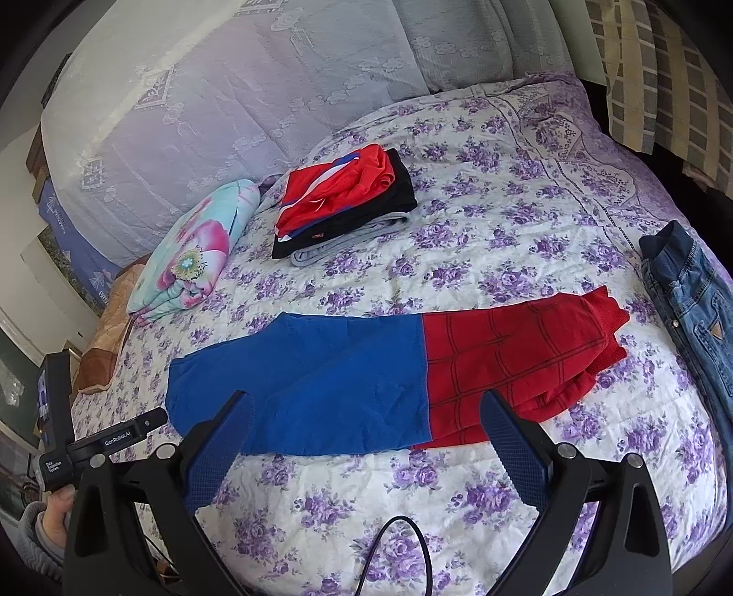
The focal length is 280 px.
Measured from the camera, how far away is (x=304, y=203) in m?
0.443

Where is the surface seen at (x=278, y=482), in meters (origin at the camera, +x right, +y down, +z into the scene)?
(-0.102, 0.193, 0.266)

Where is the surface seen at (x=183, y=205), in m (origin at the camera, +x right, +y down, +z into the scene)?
(-0.664, -0.385, 0.806)

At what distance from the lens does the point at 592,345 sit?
18.7cm

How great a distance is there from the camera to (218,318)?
517 mm

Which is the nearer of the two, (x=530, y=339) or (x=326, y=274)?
(x=530, y=339)

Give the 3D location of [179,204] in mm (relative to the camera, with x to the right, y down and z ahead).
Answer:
(-682, -391, 797)

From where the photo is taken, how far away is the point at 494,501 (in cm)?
18.5

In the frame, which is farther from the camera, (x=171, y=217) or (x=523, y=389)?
(x=171, y=217)

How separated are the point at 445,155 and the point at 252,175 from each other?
588 millimetres

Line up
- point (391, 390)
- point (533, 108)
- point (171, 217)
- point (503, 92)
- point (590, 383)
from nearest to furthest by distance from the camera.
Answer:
1. point (590, 383)
2. point (391, 390)
3. point (533, 108)
4. point (503, 92)
5. point (171, 217)

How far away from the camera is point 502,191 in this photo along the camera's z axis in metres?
0.452

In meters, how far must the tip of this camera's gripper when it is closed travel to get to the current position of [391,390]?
0.170

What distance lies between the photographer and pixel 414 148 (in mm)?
549

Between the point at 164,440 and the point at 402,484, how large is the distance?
0.404 meters

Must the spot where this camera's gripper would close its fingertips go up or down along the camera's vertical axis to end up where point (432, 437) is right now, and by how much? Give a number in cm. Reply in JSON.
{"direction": "down", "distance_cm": 7.9}

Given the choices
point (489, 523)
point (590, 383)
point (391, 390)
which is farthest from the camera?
point (391, 390)

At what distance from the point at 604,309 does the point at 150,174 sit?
46.86 inches

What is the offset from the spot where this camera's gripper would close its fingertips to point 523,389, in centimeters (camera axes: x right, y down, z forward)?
(13.3, 3.0, 8.1)

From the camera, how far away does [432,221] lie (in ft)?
1.492

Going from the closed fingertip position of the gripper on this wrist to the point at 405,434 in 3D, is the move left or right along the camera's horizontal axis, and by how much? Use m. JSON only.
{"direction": "right", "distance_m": 0.035}

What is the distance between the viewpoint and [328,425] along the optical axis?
289 millimetres

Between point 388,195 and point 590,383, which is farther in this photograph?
point 388,195

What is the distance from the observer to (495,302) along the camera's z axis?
1.029 feet

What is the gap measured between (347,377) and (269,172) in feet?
2.431

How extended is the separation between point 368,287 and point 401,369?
0.492 ft

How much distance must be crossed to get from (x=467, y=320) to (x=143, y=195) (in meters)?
1.123
